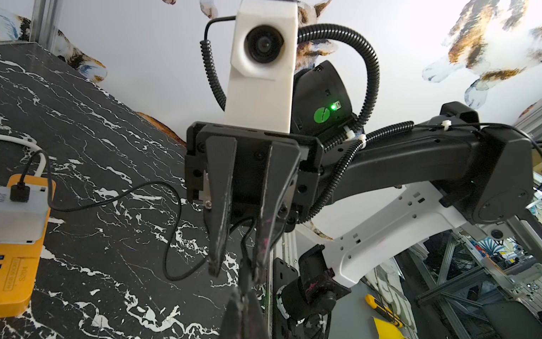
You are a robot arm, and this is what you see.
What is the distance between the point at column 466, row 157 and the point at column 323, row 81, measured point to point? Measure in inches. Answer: 7.4 in
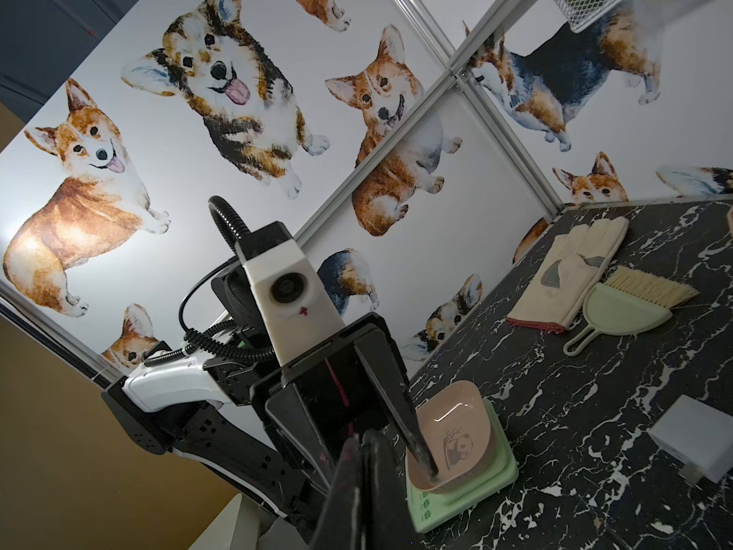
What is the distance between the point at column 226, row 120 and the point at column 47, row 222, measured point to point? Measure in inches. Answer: 16.9 in
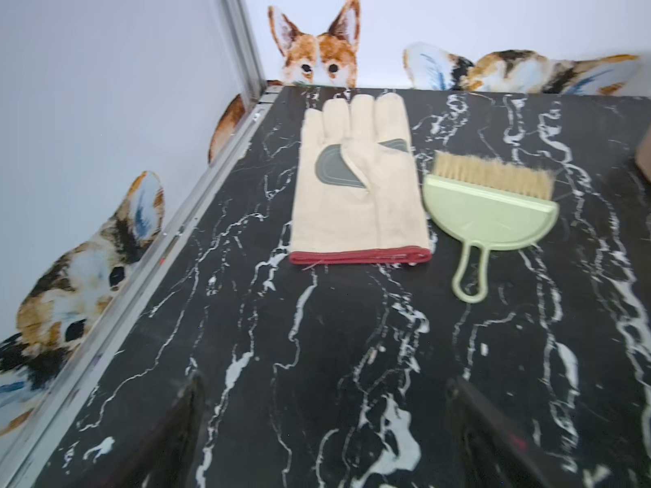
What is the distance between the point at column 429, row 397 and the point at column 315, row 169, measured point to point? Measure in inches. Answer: 9.2 in
